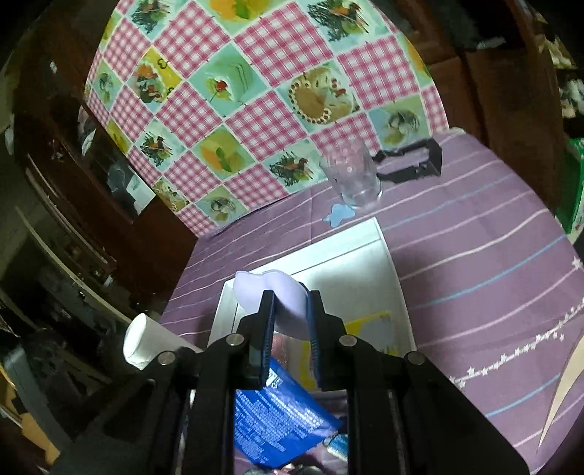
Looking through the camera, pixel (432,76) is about 28.2 centimeters away.
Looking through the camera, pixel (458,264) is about 19.4 centimeters away.
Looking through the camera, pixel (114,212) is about 71.5 centimeters away.
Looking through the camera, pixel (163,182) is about 54.1 centimeters away.
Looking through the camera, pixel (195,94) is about 34.4 centimeters away.
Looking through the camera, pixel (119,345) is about 204.4 centimeters away.
